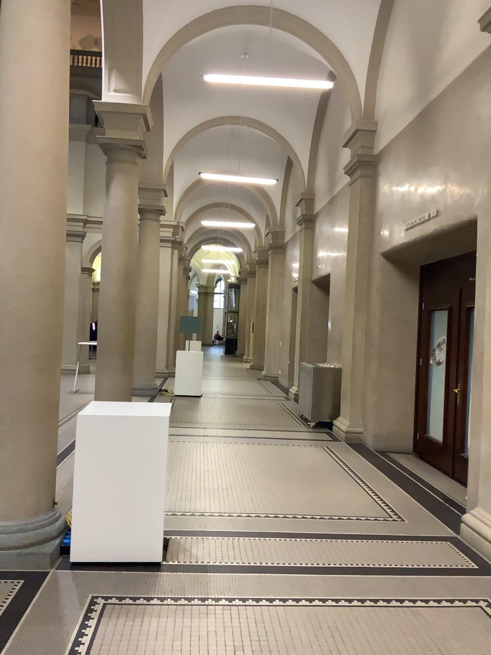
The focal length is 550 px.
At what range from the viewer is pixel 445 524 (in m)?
4.65

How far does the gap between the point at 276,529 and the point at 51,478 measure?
1.76 m

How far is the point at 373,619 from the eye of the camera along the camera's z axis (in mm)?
3080

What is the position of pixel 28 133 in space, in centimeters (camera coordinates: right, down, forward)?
(-145, -125, 365)

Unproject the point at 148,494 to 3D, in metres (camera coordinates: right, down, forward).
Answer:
(-0.64, 1.15, 3.62)

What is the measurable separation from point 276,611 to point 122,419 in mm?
1520

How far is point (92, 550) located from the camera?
3.58 m

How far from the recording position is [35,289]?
3.68 metres

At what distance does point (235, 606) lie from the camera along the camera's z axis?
3.16 meters

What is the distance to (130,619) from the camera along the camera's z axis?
297 cm

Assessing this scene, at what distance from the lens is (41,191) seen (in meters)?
3.69

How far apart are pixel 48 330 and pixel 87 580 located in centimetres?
163

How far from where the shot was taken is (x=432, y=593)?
3393 millimetres

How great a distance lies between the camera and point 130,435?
365 centimetres

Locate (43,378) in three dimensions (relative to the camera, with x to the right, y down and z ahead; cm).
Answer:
(-138, 40, 375)

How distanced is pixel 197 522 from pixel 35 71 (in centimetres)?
352
